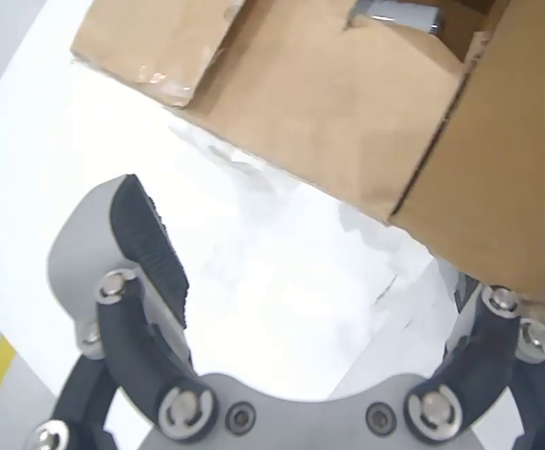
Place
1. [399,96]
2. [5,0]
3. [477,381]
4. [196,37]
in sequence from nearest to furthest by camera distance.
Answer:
1. [477,381]
2. [399,96]
3. [196,37]
4. [5,0]

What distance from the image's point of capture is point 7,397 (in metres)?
1.346

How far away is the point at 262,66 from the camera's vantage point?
180 millimetres

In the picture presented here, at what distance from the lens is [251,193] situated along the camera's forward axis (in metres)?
0.359

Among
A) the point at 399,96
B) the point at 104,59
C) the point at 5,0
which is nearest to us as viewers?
the point at 399,96

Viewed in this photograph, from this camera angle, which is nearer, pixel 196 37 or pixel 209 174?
pixel 196 37

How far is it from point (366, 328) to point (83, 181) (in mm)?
374

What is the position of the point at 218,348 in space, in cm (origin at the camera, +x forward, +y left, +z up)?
(37.8, 5.8, -13.2)

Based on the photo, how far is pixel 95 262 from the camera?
85 mm

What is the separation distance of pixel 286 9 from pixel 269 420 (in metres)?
0.190

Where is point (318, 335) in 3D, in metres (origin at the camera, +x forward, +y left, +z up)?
(0.342, -0.047, -0.112)

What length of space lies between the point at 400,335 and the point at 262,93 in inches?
10.32

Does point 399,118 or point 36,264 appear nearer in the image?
point 399,118

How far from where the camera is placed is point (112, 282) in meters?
0.082

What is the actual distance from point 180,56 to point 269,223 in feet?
0.651

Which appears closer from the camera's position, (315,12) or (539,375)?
(539,375)

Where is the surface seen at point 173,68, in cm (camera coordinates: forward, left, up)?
(19.0, 5.8, 9.1)

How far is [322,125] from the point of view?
0.170 meters

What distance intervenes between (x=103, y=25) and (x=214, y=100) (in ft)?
0.320

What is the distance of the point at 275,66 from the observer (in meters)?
0.177

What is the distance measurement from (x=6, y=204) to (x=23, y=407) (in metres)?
1.232

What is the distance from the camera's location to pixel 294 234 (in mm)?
346

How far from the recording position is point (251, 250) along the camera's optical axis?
36.1 cm
